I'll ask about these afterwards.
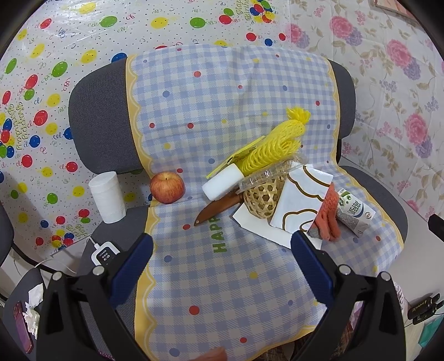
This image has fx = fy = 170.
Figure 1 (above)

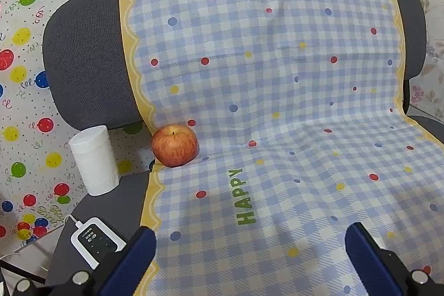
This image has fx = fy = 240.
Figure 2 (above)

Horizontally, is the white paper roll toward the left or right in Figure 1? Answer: left
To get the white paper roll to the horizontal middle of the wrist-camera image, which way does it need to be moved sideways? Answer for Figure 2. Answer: right
